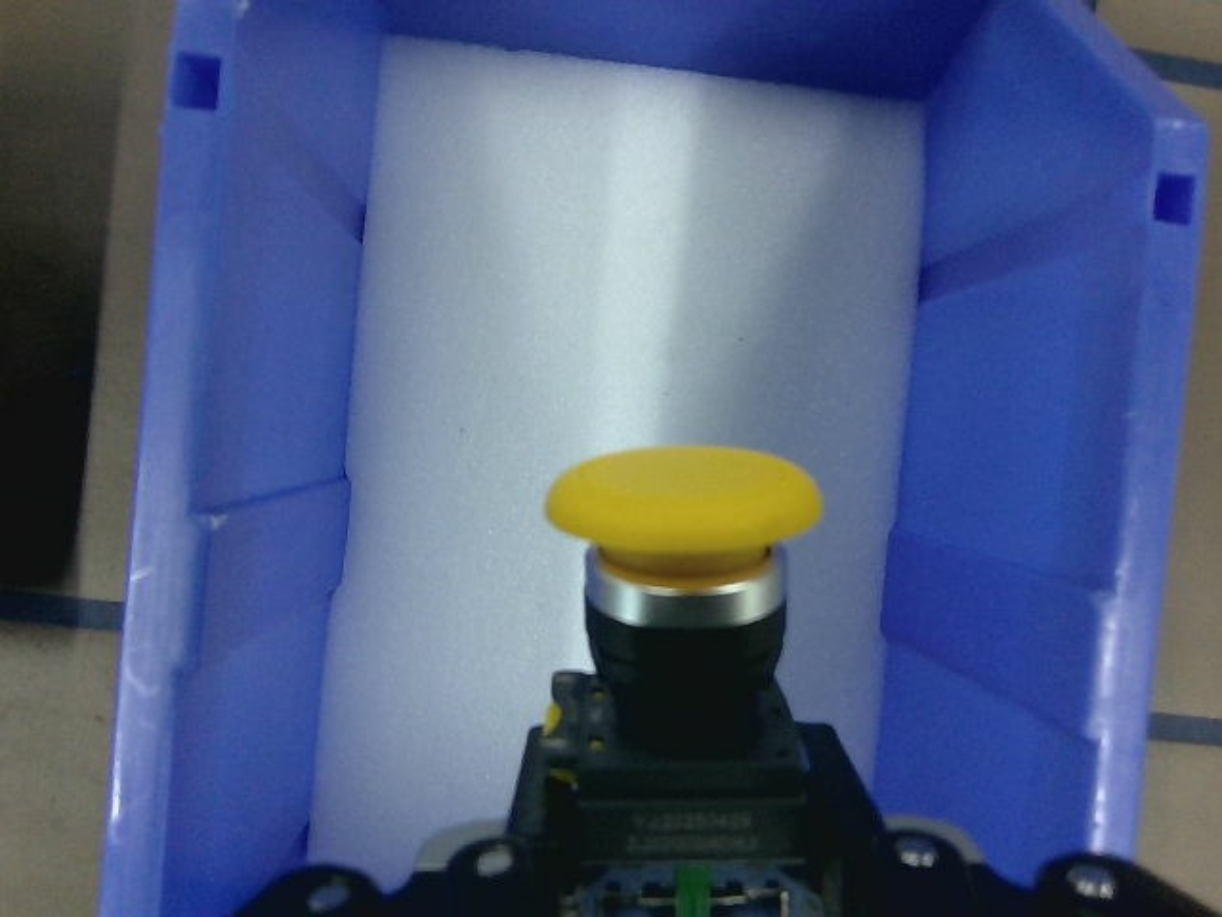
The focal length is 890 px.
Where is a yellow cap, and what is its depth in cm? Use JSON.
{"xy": [676, 511], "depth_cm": 13.1}
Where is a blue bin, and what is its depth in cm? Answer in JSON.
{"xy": [1062, 161], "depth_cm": 21.4}
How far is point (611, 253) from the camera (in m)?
0.284
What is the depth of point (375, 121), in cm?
27.5
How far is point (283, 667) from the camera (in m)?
0.233
